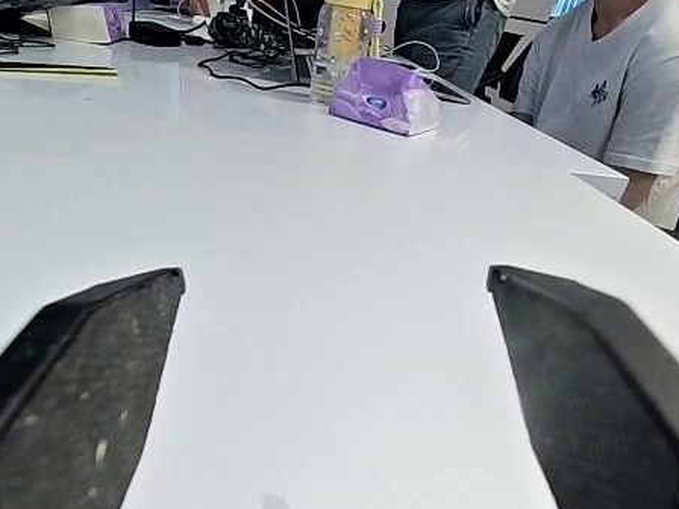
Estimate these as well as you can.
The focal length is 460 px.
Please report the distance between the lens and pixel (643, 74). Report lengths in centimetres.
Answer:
I'd say 72.4cm.
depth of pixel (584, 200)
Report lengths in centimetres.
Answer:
About 45.6cm from the camera.
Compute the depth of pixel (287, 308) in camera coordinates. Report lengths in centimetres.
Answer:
Its depth is about 22.4cm.
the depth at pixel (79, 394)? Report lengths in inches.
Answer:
The depth is 2.6in.
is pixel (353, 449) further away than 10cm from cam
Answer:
yes
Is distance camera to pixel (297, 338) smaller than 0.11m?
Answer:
no
